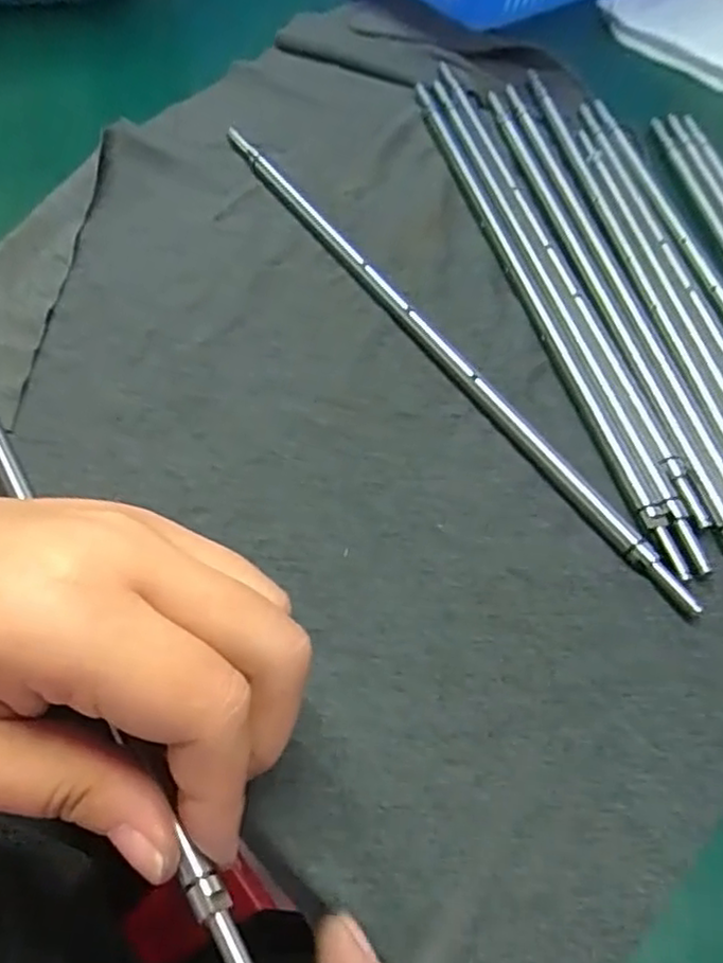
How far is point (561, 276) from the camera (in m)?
0.29
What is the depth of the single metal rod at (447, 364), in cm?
27.1
